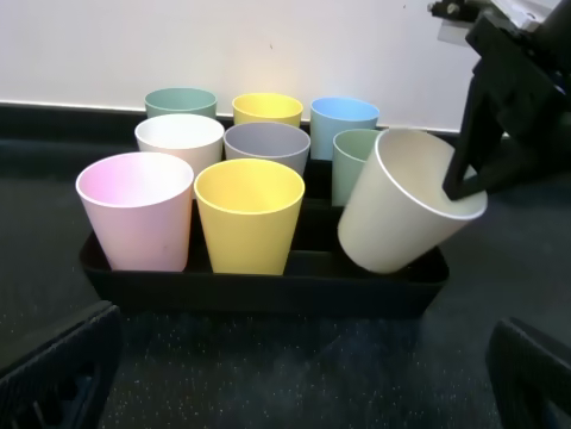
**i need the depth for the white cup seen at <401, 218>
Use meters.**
approximately 0.239 m

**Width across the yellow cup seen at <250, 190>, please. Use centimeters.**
approximately 6.3 cm

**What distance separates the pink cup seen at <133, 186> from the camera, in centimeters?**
approximately 28.9 cm

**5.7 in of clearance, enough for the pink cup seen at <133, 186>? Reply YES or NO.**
YES

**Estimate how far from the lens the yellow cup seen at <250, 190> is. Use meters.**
approximately 0.296 m

